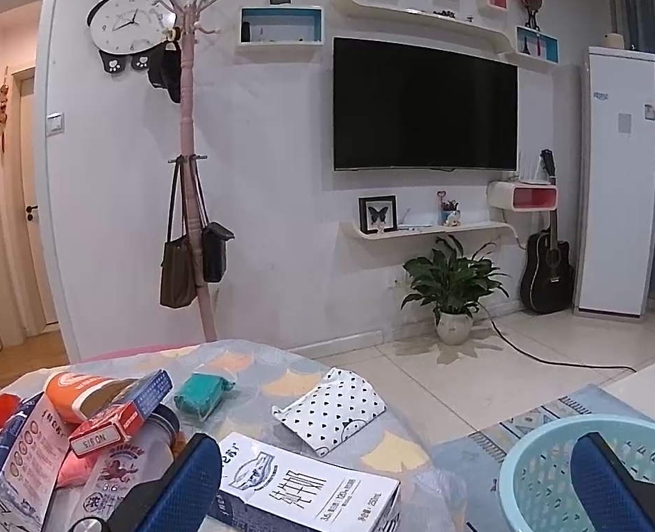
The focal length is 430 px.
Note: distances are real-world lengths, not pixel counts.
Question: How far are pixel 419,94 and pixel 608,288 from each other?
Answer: 1.62 m

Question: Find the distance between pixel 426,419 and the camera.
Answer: 1.51 m

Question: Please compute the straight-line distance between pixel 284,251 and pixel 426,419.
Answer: 0.96 m

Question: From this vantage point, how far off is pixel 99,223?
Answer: 1.64 m

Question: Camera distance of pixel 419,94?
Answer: 1.91 m

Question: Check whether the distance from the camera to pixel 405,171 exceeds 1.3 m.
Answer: Yes

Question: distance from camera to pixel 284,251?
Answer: 1.94 m

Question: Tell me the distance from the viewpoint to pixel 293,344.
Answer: 2.04 m

